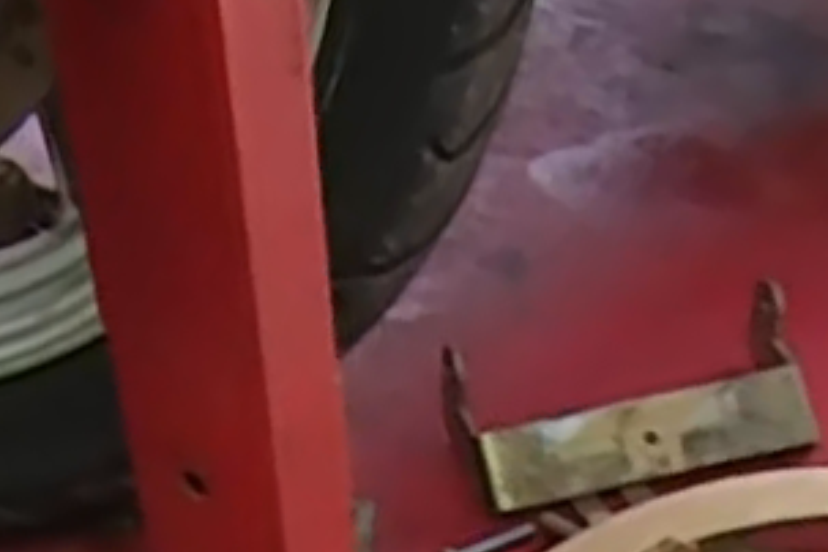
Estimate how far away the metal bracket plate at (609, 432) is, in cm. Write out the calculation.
Opposite edges: (456, 434), (800, 363)
Real size ~ 13.2 cm
Size in pixels = sqrt((800 - 456)**2 + (434 - 363)**2) = 351 px
Focal length ~ 1690 px
Distance = focal length * real size / size in pixels = 1690 * 13.2 / 351 = 63.6 cm
